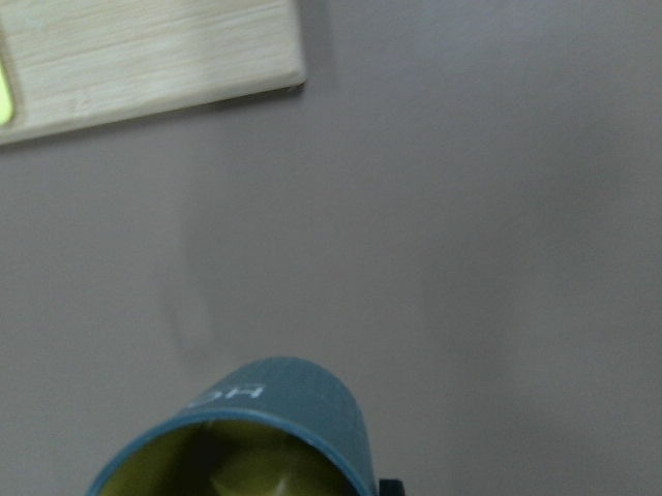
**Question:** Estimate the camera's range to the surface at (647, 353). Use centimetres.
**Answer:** The surface at (647, 353) has a depth from the camera of 25.0 centimetres.

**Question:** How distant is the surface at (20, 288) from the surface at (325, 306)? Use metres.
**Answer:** Going straight from the surface at (325, 306) to the surface at (20, 288) covers 0.223 metres.

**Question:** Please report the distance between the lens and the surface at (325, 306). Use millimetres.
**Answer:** The z-distance from the camera to the surface at (325, 306) is 288 millimetres.

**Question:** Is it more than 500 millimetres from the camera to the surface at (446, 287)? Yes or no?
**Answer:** no

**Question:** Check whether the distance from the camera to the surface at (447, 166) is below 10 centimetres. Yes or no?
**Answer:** no

